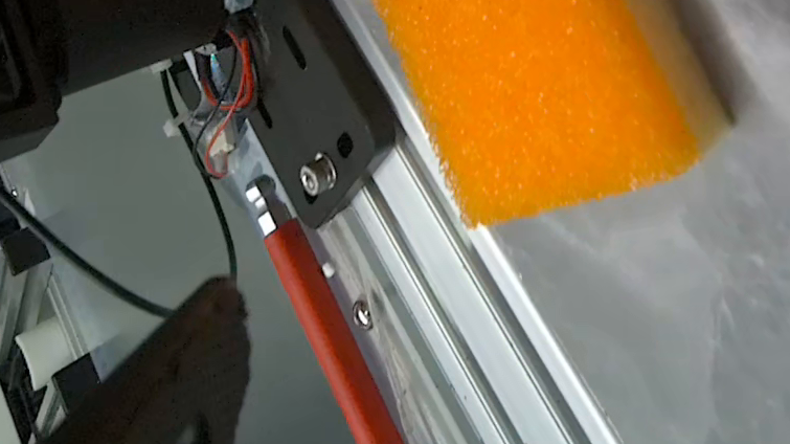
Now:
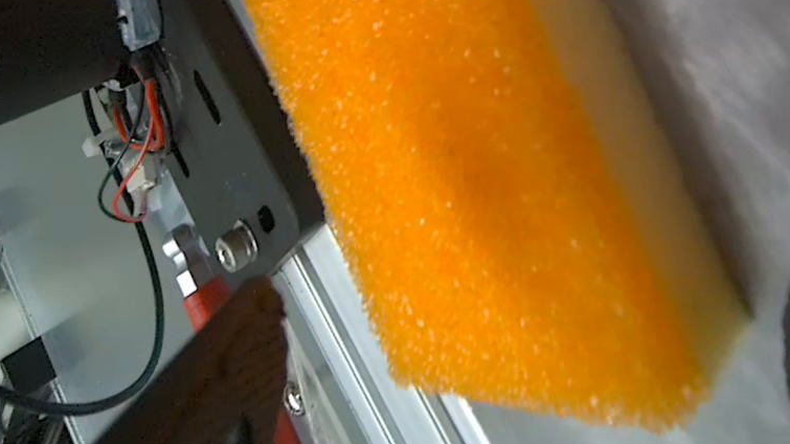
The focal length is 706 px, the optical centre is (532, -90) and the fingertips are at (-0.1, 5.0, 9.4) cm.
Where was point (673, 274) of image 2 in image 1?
[673, 78]
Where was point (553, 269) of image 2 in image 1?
[590, 80]
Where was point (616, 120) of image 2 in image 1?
out of view
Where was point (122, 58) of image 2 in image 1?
[222, 21]
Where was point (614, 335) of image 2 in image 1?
[634, 116]
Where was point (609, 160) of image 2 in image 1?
out of view
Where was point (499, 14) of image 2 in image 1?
out of view
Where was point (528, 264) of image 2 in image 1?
[571, 82]
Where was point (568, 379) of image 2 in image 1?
[603, 165]
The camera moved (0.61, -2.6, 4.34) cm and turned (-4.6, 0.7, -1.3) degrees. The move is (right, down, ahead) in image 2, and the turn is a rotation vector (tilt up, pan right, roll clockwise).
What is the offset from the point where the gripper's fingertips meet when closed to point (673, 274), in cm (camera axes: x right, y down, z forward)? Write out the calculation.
Match in image 1: (673, 78)
Lens distortion: small
Without the rotation = (673, 78) rotated by (4.6, -0.7, 1.3) degrees = (659, 22)
Disparity in y = 22 - 274 = -252 px
Pixels from centre = 22 - (-90) = 112 px
Depth = (focal length × move down - pixels from centre × move ahead) / disparity = (706 × (-2.6) - 112 × 4.34) / (-252) = (-1835.6 - 486.08) / (-252) = -2321.68 / (-252) = 9.2 cm
Right of the camera ≈ 1.9 cm
Down from the camera ≈ 4.5 cm
Offset = (right, down, depth) - fingertips = (1.9, 4.5, 9.2) - (-0.1, 5.0, 9.4) = (2.0, -0.5, -0.2) cm
Is that point where the fingertips would close? yes
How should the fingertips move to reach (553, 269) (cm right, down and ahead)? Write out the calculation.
Match in image 1: (590, 80)
Lens distortion: small
Without the rotation = (590, 80) rotated by (4.6, -0.7, 1.3) degrees = (577, 22)
Disparity in y = 22 - 269 = -247 px
Pixels from centre = 22 - (-90) = 112 px
Depth = (focal length × move down - pixels from centre × move ahead) / disparity = (706 × (-2.6) - 112 × 4.34) / (-247) = (-1835.6 - 486.08) / (-247) = -2321.68 / (-247) = 9.4 cm
Right of the camera ≈ 0.3 cm
Down from the camera ≈ 4.5 cm
Offset = (right, down, depth) - fingertips = (0.3, 4.5, 9.4) - (-0.1, 5.0, 9.4) = (0.4, -0.5, 0.0) cm
Is that point where the fingertips would close? yes
